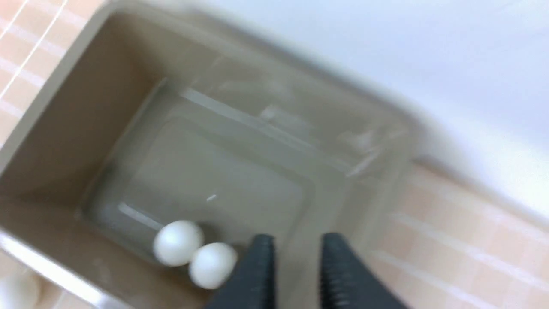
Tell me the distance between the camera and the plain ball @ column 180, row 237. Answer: ~349 mm
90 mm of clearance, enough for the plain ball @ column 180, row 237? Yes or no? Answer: yes
